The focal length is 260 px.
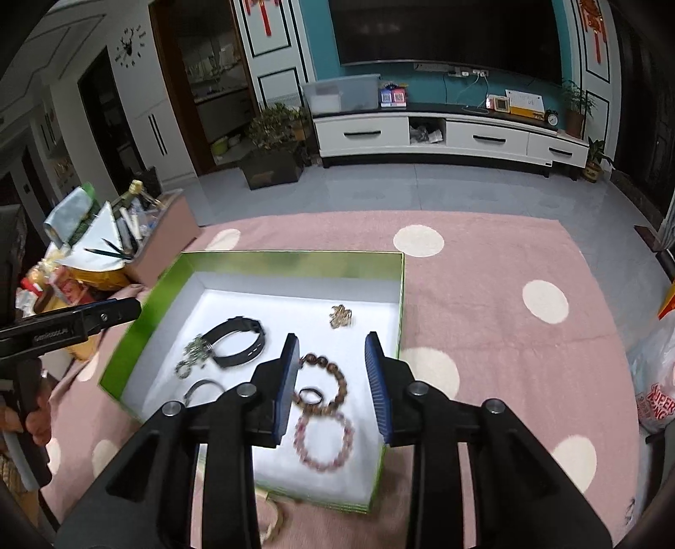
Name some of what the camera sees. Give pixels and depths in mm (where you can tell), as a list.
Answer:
- brown bead bracelet (327,380)
- gold flower brooch (341,316): 262 mm
- pink bead bracelet (325,439)
- plastic bag (654,380)

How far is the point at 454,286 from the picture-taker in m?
0.282

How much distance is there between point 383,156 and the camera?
5.238ft

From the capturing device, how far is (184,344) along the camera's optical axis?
0.924 ft

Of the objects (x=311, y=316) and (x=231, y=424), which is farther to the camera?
(x=311, y=316)

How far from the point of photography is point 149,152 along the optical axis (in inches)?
83.44

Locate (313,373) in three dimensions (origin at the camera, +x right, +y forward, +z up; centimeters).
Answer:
(-1.9, 23.6, -9.4)

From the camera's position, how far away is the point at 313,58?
4.516 feet

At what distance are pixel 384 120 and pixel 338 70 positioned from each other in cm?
57.3

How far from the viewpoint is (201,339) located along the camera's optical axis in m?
0.251

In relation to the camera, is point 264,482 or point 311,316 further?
point 311,316

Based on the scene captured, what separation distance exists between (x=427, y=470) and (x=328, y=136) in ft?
5.751

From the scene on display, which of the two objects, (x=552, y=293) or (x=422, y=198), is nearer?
(x=552, y=293)

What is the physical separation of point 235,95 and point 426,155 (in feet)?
9.261

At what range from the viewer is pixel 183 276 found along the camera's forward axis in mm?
303

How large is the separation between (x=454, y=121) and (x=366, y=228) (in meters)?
1.417

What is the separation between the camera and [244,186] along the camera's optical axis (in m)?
1.779

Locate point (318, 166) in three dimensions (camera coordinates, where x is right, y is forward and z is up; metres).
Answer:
(-0.110, 1.772, 0.784)
